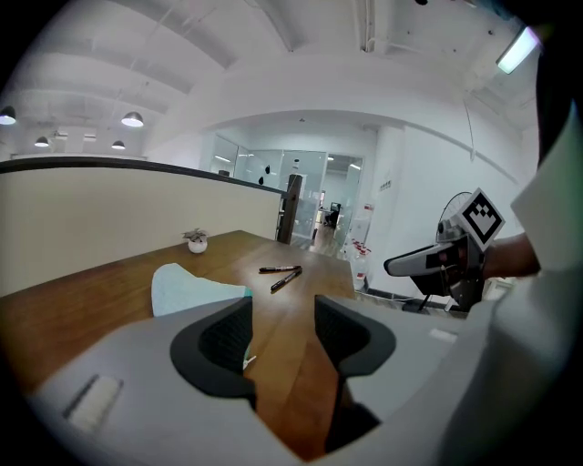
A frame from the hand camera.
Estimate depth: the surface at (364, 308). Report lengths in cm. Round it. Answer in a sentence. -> The range from the camera to the surface at (364, 308) is 8 centimeters.
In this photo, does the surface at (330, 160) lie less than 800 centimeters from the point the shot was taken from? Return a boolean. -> true
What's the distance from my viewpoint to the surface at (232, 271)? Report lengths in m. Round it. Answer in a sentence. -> Looking through the camera, the surface at (232, 271) is about 0.36 meters away.
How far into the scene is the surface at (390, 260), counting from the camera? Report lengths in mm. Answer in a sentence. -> The distance between the lens and the surface at (390, 260) is 178 millimeters.
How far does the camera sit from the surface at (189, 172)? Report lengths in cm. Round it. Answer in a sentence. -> From the viewpoint of this photo, the surface at (189, 172) is 42 centimeters away.
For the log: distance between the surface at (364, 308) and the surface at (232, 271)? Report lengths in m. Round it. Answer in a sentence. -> The direct distance between the surface at (364, 308) and the surface at (232, 271) works out to 0.36 meters.
